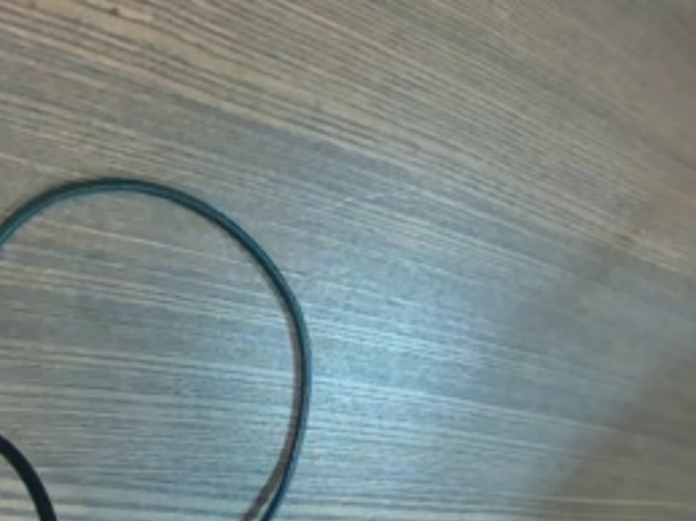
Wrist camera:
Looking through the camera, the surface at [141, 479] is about 10 inches away.
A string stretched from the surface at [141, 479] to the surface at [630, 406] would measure 10 inches.
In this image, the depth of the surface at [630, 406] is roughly 17 inches.
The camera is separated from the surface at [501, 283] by 14 inches.
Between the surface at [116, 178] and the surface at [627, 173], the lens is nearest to the surface at [116, 178].
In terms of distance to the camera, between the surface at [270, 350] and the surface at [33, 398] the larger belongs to the surface at [270, 350].
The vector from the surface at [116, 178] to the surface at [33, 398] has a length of 3 inches.
